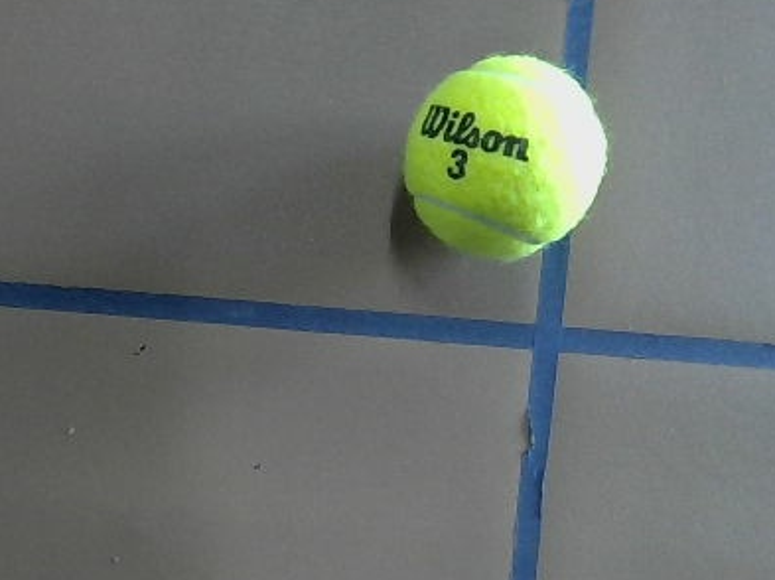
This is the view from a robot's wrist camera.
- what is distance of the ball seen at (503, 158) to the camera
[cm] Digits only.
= 29.1
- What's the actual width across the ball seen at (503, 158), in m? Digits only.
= 0.065
